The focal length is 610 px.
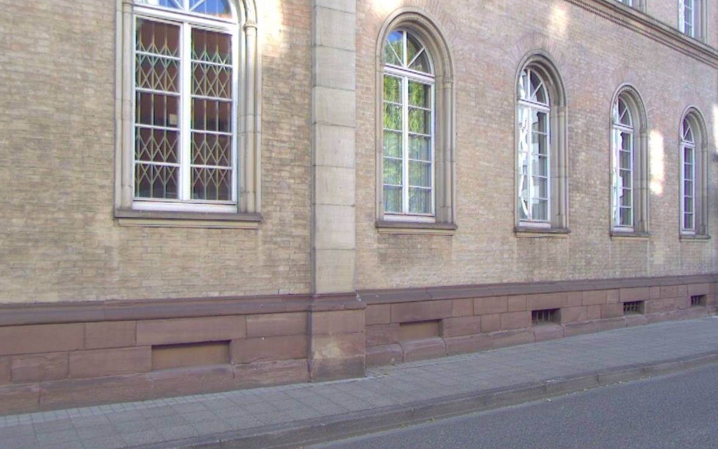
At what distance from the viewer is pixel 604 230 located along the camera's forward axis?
38.8 feet

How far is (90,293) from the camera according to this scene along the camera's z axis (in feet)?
18.6

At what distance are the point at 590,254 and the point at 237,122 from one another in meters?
7.62

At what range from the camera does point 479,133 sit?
937cm

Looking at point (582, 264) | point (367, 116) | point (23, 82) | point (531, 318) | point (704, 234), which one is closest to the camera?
point (23, 82)

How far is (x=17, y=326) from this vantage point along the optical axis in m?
5.25

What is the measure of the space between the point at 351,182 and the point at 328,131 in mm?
921

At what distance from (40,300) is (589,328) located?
8.92m

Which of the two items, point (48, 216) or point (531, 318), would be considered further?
point (531, 318)

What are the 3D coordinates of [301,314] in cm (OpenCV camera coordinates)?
(-65, 98, 679)

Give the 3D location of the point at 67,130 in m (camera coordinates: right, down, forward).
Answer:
(-2.76, -0.86, 5.60)

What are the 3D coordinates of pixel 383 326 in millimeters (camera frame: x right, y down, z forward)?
(310, 1268, 7864)

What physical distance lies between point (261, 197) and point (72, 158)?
197 cm

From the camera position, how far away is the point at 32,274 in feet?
17.7

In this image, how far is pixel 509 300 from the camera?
31.6 feet

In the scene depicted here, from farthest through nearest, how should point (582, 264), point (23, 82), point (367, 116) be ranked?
point (582, 264)
point (367, 116)
point (23, 82)

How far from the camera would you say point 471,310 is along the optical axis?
9059mm

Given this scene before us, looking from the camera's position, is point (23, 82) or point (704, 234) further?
point (704, 234)

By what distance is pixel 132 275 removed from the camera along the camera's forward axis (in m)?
5.86

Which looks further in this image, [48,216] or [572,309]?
[572,309]

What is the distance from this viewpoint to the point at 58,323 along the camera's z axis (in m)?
5.45

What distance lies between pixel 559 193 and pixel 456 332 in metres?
3.55

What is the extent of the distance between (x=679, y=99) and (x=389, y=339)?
32.6ft
